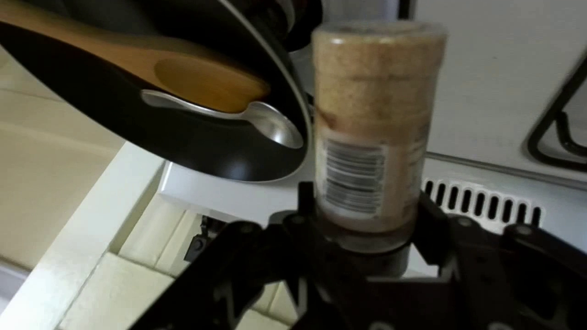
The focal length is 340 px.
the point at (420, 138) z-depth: 4.7 in
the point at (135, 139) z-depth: 13.4 in
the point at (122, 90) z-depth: 12.4 in
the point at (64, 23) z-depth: 8.6 in
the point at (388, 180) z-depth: 4.8 in
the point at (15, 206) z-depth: 29.0 in
